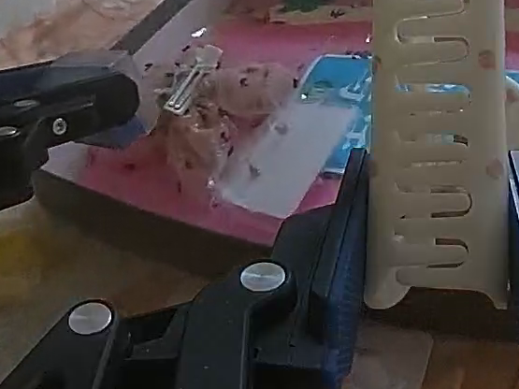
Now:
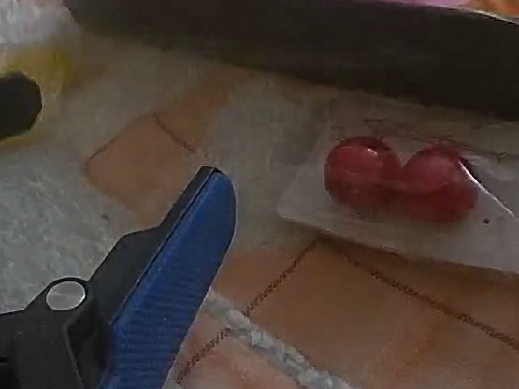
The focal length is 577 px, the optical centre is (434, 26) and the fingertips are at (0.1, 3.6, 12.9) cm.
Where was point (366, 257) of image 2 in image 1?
out of view
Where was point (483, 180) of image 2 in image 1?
[351, 365]
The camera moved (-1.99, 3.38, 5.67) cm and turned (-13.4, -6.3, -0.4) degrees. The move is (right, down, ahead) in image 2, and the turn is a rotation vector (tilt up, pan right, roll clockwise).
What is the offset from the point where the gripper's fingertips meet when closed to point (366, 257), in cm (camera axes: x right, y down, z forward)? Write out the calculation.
In image 1: out of view, so can't triangulate
Depth by eye ≈ 12.2 cm
Right of the camera ≈ -1.6 cm
Down from the camera ≈ 5.2 cm
From the fingertips = (right, down, depth) - fingertips = (-1.6, 5.2, 12.2) - (0.1, 3.6, 12.9) = (-1.7, 1.6, -0.7) cm
Is that point where the fingertips would close? maybe
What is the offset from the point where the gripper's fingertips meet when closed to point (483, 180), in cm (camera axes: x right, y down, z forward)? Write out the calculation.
In image 1: (351, 365)
Lens distortion: too large to triangulate
Depth by eye ≈ 12.3 cm
Right of the camera = (x - centre x) · depth / focal length = (483 - 434) · 12.3 / 577 = 1.0 cm
Down from the camera = (y - centre y) · depth / focal length = (180 - 26) · 12.3 / 577 = 3.3 cm
From the fingertips = (right, down, depth) - fingertips = (1.0, 3.3, 12.3) - (0.1, 3.6, 12.9) = (0.9, -0.3, -0.6) cm
Is that point where the fingertips would close? yes
